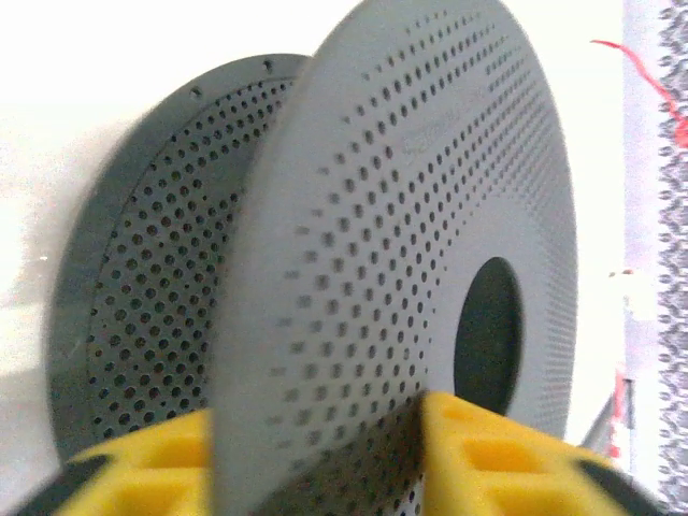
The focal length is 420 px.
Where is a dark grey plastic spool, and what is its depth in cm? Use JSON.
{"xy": [130, 323], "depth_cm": 11.5}
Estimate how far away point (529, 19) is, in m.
0.319
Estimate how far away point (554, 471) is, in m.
0.063
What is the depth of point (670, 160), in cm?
57.4
